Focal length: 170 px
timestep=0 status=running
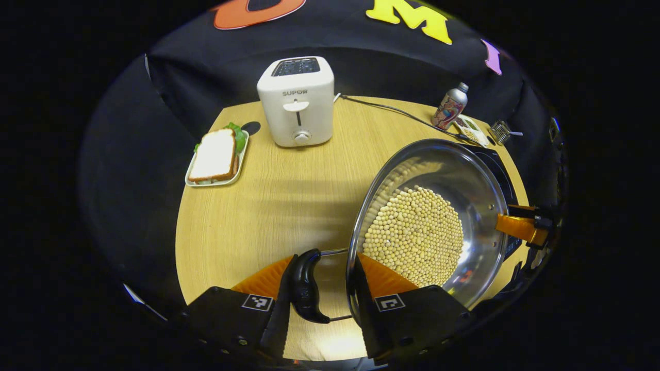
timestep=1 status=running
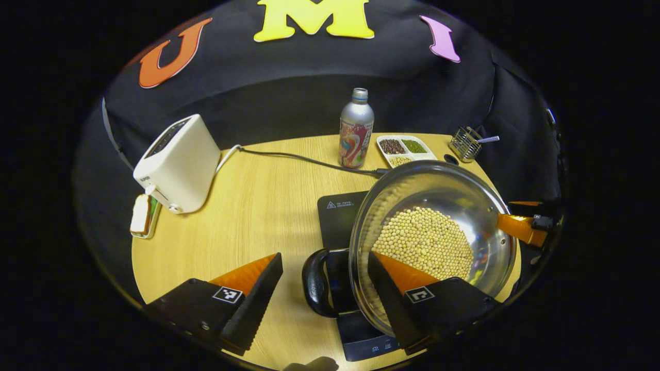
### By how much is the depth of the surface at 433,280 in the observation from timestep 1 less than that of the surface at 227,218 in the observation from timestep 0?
0.161 metres

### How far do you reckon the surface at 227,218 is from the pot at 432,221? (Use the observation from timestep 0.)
About 0.326 metres

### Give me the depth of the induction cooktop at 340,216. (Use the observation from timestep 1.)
About 0.229 metres

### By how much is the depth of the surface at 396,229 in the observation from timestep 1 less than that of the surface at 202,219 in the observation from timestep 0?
0.045 metres

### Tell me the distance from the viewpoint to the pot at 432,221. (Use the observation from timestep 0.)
About 0.193 metres

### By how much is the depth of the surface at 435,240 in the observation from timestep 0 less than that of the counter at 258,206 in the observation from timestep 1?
0.114 metres

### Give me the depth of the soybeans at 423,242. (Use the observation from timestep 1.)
About 0.180 metres

